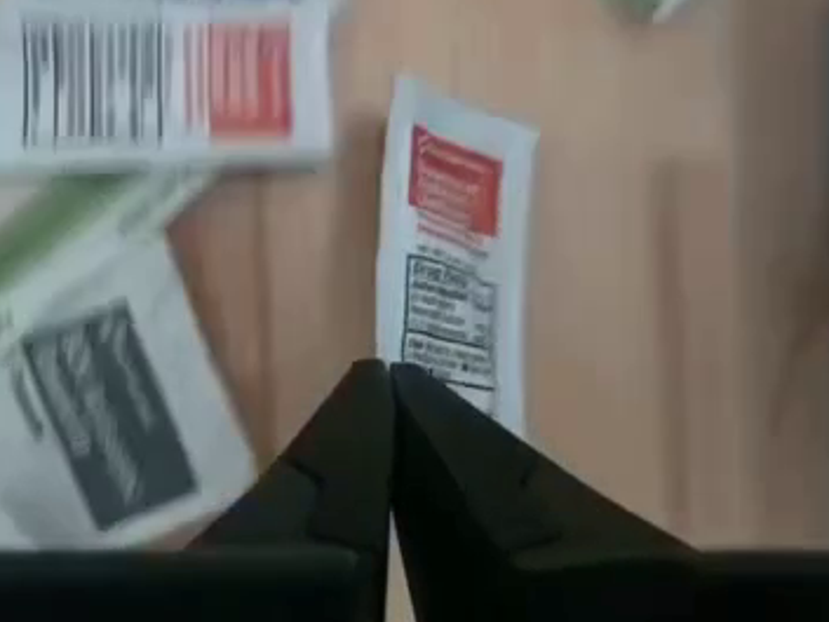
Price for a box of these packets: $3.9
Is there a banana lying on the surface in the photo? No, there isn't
How far away from the viewer does the red-labelled packet near <437, 346> sit? 14.5 cm
Any idea how far the red-labelled packet near <437, 346> is from the red label near <456, 181>? 3.2 cm
How wide must the gripper open to fit around the red label near <456, 181>? 1.8 cm
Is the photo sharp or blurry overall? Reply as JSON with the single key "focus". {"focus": "blurry"}
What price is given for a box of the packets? $3.9
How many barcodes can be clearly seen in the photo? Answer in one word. One
